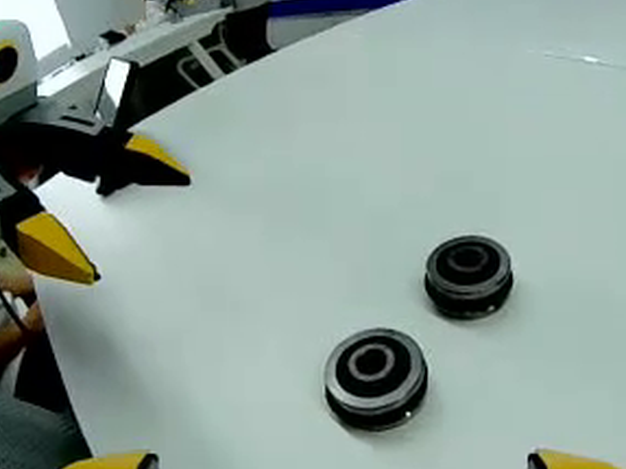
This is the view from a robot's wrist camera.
The distance from the camera to the point at 406,457 is 16.3 cm.
Between the point at 511,385 and the point at 315,319, the object deeper in the scene is the point at 315,319.
Looking through the camera, the point at 125,428 is about 21.1 cm away.
When the point at 302,382 and the point at 544,138 are compared by distance to the camera, the closer is the point at 302,382.
The point at 210,38 sits 210.8 cm from the camera.
The distance of the point at 210,38 from the point at 544,138 is about 211.5 cm.
From the point at 302,382 to the point at 511,385 it is 9.4 cm.
